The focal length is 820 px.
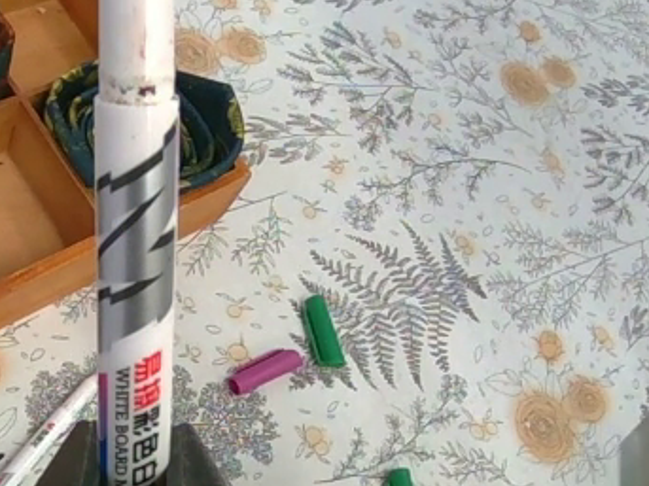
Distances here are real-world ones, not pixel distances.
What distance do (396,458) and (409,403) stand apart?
0.114 ft

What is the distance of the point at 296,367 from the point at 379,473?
0.073 m

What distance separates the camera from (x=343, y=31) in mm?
594

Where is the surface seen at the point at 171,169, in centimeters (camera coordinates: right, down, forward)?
(-1.8, -0.9, 9.5)

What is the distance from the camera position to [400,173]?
1.823 feet

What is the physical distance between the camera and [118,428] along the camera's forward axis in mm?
103

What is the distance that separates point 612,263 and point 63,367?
38.9 centimetres

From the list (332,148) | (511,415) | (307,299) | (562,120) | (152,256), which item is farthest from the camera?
(562,120)

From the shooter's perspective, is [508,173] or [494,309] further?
[508,173]

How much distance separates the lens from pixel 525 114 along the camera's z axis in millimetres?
639

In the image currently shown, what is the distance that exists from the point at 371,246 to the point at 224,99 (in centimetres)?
14.5

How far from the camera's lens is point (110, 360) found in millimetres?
100

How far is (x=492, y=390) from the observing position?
0.507 metres

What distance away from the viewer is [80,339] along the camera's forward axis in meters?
0.399

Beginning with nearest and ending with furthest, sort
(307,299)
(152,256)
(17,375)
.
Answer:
(152,256) < (17,375) < (307,299)

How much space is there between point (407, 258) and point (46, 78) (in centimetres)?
24.3

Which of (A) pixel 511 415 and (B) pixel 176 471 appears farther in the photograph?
(A) pixel 511 415

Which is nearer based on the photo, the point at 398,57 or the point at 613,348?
the point at 613,348

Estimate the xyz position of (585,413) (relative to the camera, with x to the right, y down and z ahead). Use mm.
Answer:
(155, 106, 532)

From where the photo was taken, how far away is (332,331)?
0.461m

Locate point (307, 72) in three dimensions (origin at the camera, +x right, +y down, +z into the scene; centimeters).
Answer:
(-1.5, -11.1, 56.1)

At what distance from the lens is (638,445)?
0.788 ft

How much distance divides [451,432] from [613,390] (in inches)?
5.13
